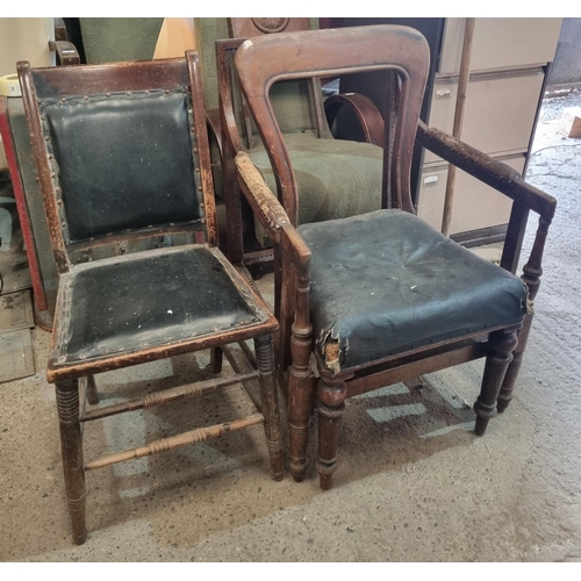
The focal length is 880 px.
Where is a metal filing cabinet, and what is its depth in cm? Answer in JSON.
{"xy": [486, 116], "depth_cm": 279.6}
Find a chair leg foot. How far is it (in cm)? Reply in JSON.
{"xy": [72, 456], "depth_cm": 177.4}
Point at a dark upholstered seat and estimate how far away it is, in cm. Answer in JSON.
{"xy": [401, 287], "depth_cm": 186.2}
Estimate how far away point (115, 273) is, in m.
1.926
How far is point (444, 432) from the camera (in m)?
2.153
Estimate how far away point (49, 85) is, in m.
1.865
